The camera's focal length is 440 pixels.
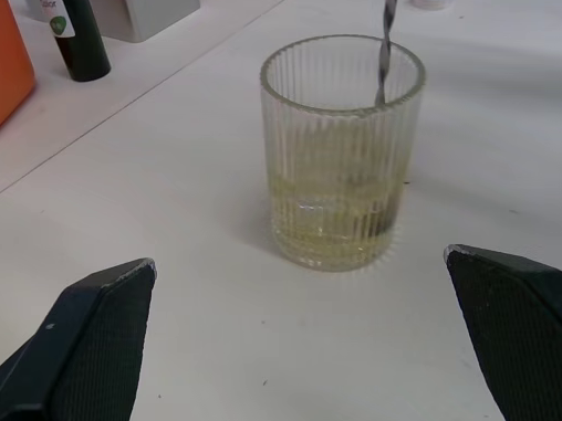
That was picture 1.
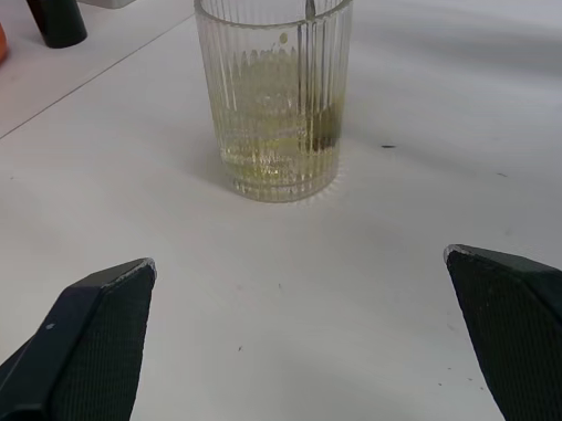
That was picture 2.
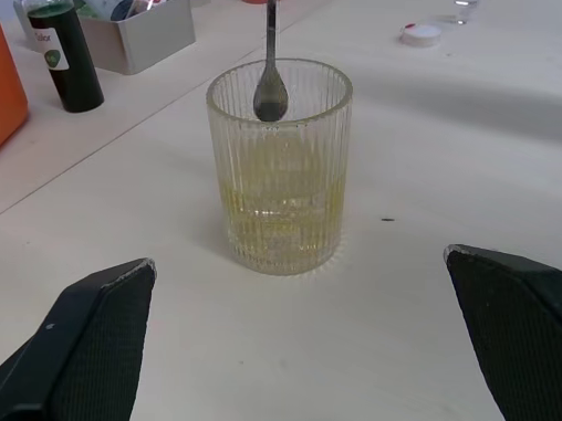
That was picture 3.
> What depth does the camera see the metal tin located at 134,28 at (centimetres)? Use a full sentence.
The camera depth at the metal tin located at 134,28 is 43.1 centimeters.
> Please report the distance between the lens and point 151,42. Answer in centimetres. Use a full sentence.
Relative to the camera, point 151,42 sits at a depth of 45.5 centimeters.
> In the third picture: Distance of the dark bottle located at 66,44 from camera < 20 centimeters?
Nope
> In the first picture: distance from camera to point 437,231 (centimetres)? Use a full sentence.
Relative to the camera, point 437,231 sits at a depth of 24.2 centimeters.
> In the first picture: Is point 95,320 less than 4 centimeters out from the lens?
Nope
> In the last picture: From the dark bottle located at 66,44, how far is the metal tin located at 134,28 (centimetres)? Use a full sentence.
The metal tin located at 134,28 lies at a distance from the dark bottle located at 66,44 of about 9.3 centimeters.
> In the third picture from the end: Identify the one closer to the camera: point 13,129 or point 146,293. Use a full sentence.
Of point 13,129 and point 146,293, the camera is closer to point 146,293.
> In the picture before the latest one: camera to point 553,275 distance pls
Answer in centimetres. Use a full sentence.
Point 553,275 has a depth from the camera of 7.7 centimeters.
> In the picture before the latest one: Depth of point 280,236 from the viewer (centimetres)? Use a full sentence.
Looking through the camera, point 280,236 is about 21.9 centimeters away.
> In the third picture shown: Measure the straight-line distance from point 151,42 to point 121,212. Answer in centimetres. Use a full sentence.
Point 121,212 lies at a distance from point 151,42 of about 24.4 centimeters.
